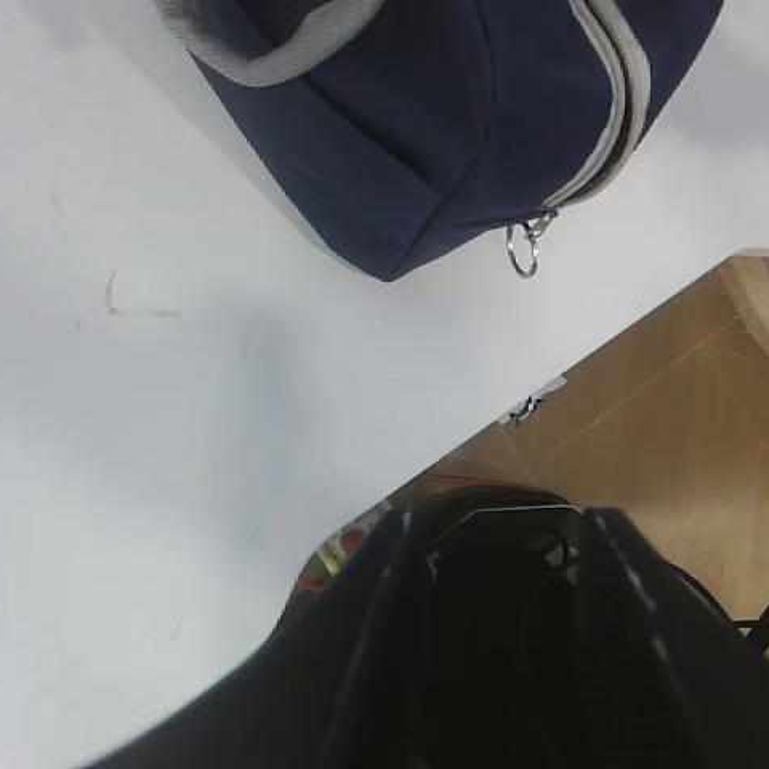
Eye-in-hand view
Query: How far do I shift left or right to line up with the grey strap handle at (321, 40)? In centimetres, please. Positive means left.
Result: +5.6
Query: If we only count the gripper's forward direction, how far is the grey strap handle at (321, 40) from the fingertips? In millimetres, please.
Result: 165
